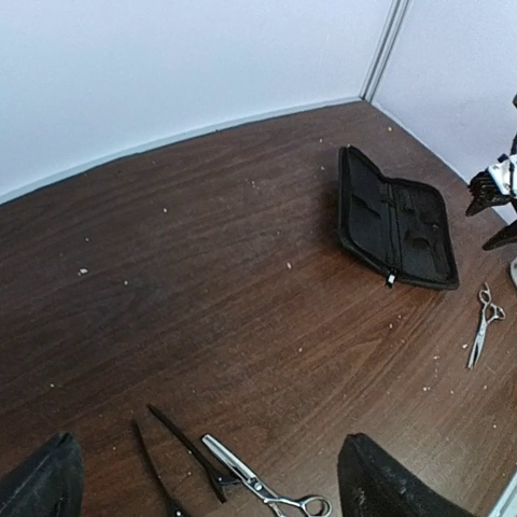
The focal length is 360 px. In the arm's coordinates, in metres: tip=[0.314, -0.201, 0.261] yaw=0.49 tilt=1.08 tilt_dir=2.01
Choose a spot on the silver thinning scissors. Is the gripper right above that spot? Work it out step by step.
Silver thinning scissors: at (311, 503)
Where the gripper would land: (185, 490)
Error right in the image ≈ 0.121 m
Error up in the image ≈ -0.017 m
Image right, in the arm's axes = (cos(yaw), sin(yaw)) = (cos(0.49), sin(0.49)) = (0.882, 0.471)
Image up, in the arm's axes = (-sin(yaw), cos(yaw)) = (-0.471, 0.882)
Move = error right * image right + error up * image up = 0.121 * (0.882, 0.471) + (-0.017) * (-0.471, 0.882) = (0.115, 0.042) m
Target = tip + move = (0.314, -0.201) + (0.115, 0.042) = (0.429, -0.159) m
Length of the move = sqrt(0.115^2 + 0.042^2) = 0.122 m
Lined up (within 0.02 m)? 0.122 >= 0.02, so no
